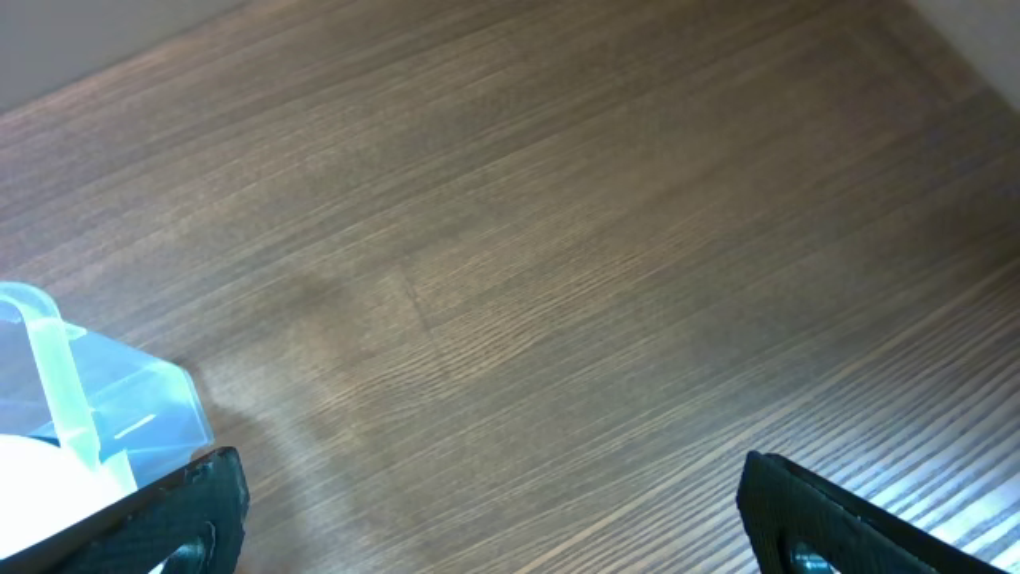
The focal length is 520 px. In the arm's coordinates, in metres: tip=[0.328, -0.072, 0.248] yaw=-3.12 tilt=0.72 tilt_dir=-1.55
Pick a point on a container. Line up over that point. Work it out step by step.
Container: at (107, 405)
Going straight down, the gripper lands at: (505, 450)
Error right in the picture: about -0.210 m
Error up in the picture: about 0.022 m
Picture right, in the arm's axes = (cos(yaw), sin(yaw)) = (cos(-3.12), sin(-3.12)) = (-1.000, -0.022)
Picture up, in the arm's axes = (-sin(yaw), cos(yaw)) = (0.022, -1.000)
Move = error right * picture right + error up * picture up = -0.210 * (-1.000, -0.022) + 0.022 * (0.022, -1.000) = (0.210, -0.017) m
New position = tip + move = (0.328, -0.072) + (0.210, -0.017) = (0.538, -0.089) m
Length of the move = sqrt(0.210^2 + (-0.017)^2) = 0.211 m
Lined up to begin with (within 0.02 m)? 0.211 >= 0.02, so no
